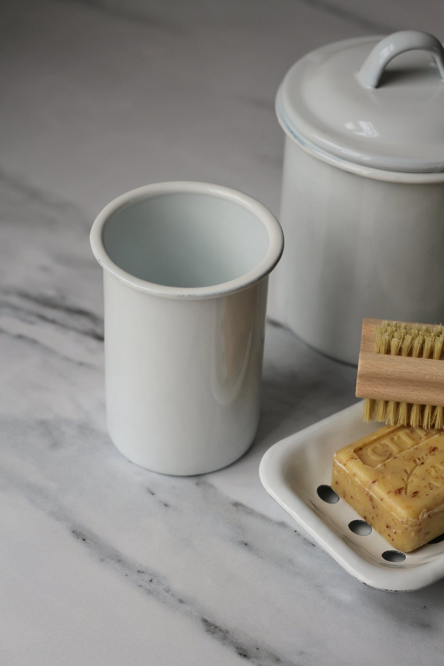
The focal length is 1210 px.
What's the distance from my viewpoint to the white enamel canister located at column 184, row 322 (cm)?

roughly 55.4 cm

Tell me the distance between the rolled rim of cup located at column 190, row 189 and the white enamel canister located at column 184, row 322. I need it in cm.

roughly 8.5 cm

From where this photo was taken, how far away is the rolled rim of cup located at column 190, row 189 (cm)?

roughly 60.6 cm

What's the distance between the spot at pixel column 26, row 411 and the spot at pixel column 194, row 530 (cm)?

roughly 12.0 cm

Where along the depth axis is the spot at pixel column 273, row 413, counting from the camera (cm)?

roughly 65.8 cm

Looking at this photo, what's the depth of the spot at pixel column 194, row 530 (cm)?

roughly 59.3 cm

depth of the spot at pixel column 26, row 411
I need it in cm.

roughly 64.8 cm

How far off is the spot at pixel column 188, row 402 from whoever took this picture (cm)?

roughly 58.1 cm

